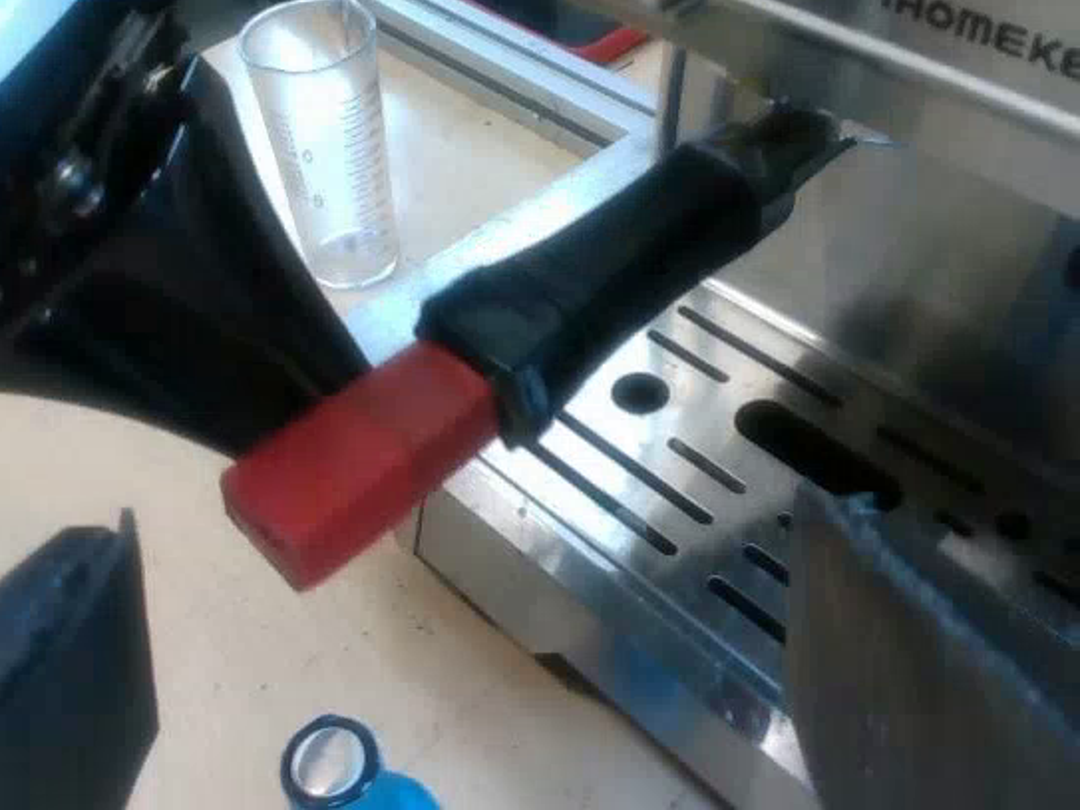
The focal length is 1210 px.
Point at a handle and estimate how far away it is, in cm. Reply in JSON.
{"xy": [543, 313], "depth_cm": 25.8}
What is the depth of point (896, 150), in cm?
34.0
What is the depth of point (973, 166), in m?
0.189
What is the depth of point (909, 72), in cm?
18.8
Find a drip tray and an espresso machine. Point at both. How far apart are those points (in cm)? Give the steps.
Drip tray: pixel (649, 506), depth ≈ 36.1 cm
Espresso machine: pixel (764, 600), depth ≈ 33.4 cm
Difference across the image ≈ 3.5 cm
Depth difference = 36.1 − 33.4 = 2.7 cm
Distance = √(difference across the image² + depth difference²) = √(3.5² + 2.7²) = 4.4 cm
